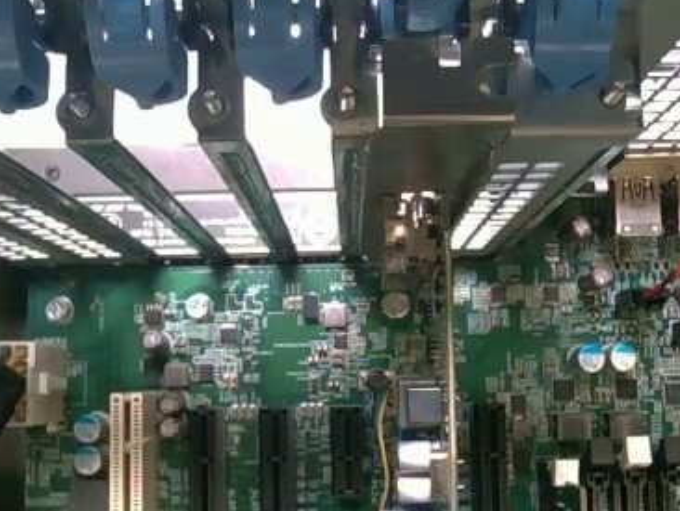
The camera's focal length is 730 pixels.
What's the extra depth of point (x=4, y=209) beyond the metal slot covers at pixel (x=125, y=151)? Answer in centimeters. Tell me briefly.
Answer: Looks like 3.4 cm.
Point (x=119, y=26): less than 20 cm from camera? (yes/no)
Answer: Yes.
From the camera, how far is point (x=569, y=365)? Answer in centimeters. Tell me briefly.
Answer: Roughly 21.4 cm.
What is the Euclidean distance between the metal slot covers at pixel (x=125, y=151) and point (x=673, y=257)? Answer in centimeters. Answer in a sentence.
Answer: I'd say 16.6 cm.
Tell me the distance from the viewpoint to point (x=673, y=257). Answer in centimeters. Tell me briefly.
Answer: 21.7 cm, roughly.
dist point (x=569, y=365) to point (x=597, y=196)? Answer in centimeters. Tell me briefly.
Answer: Looks like 5.0 cm.
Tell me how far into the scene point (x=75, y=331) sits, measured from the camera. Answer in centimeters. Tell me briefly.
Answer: 21.8 cm, roughly.
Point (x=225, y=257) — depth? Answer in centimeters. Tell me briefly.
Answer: 21.4 cm.
